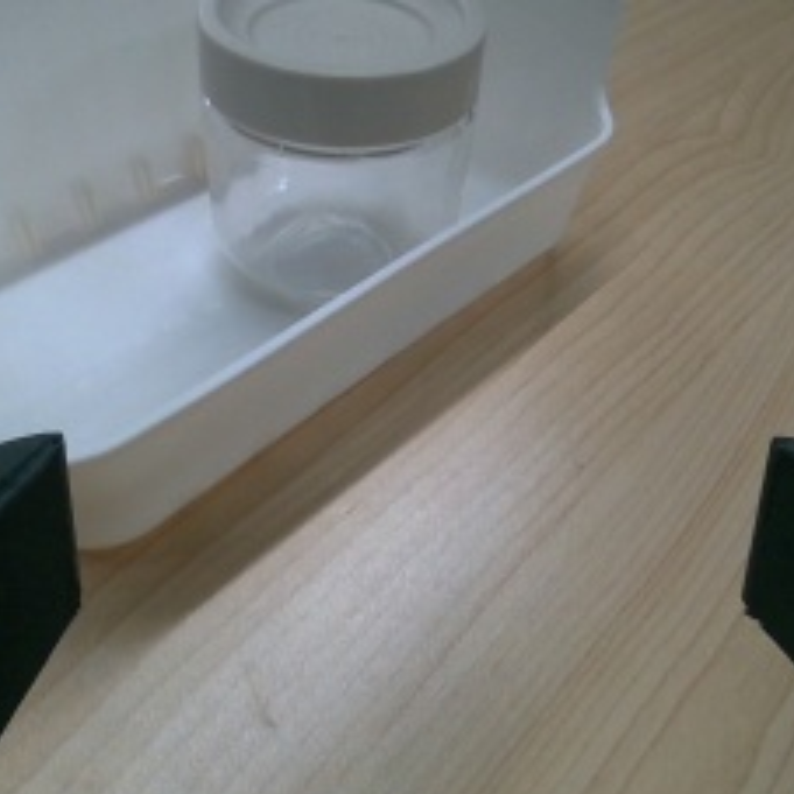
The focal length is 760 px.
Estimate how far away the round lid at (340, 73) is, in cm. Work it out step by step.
True size ≈ 7.0 cm
Edge pixels: (204, 73), (477, 73)
Size in the image = 477 - 204 = 273 px
Distance from the camera = focal length · true size / size in the image = 760 · 7.0 / 273 = 19.5 cm
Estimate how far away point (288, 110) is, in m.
0.187
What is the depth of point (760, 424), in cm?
23.6
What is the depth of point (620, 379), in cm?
24.6
